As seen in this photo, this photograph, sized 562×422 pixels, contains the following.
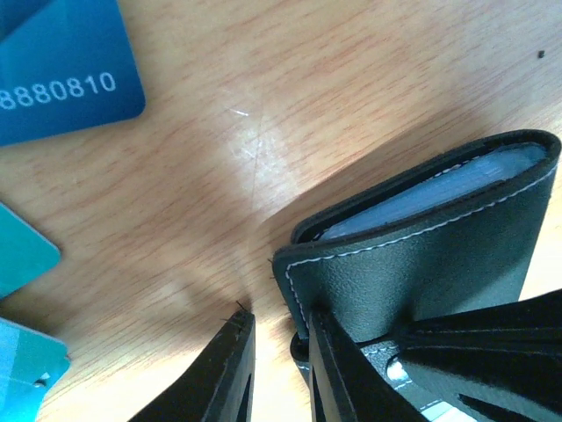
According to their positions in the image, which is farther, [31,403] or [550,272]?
[550,272]

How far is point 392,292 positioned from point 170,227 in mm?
56

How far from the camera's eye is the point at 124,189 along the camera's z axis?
6.3 centimetres

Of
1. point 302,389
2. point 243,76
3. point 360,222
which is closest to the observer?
point 243,76

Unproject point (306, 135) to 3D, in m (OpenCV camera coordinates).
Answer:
(0.006, -0.015, 0.073)

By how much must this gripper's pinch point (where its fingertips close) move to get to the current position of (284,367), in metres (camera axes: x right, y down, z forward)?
(0.002, 0.021, 0.022)

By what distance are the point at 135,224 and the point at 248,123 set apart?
3.0 centimetres

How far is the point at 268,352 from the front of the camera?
4.27 inches

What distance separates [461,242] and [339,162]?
0.118 ft

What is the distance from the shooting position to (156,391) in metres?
0.097

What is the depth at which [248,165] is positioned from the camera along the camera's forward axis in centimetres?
7.1

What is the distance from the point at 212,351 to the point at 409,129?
0.067 m

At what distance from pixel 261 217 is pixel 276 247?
11 millimetres

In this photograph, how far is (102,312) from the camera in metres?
0.075

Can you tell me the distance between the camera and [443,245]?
3.23 inches

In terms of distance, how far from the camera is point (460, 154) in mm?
90

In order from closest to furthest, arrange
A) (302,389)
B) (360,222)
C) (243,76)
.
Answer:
(243,76) → (360,222) → (302,389)

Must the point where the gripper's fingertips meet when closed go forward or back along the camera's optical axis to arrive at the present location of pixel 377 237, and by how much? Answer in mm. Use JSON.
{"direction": "back", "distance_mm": 19}

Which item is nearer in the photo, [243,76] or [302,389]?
[243,76]

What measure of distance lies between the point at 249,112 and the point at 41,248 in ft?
0.148

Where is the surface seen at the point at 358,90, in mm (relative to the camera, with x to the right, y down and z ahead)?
(17, -25, 72)

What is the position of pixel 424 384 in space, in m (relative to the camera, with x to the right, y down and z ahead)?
(0.040, 0.048, 0.092)

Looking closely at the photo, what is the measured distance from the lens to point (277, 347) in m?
0.109

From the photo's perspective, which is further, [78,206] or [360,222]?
[360,222]

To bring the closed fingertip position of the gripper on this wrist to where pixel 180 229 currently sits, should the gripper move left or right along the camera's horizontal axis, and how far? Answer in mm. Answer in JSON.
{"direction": "left", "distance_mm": 21}

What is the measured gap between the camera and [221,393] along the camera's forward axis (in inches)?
2.33

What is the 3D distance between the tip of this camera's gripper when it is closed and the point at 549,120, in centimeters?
10.2
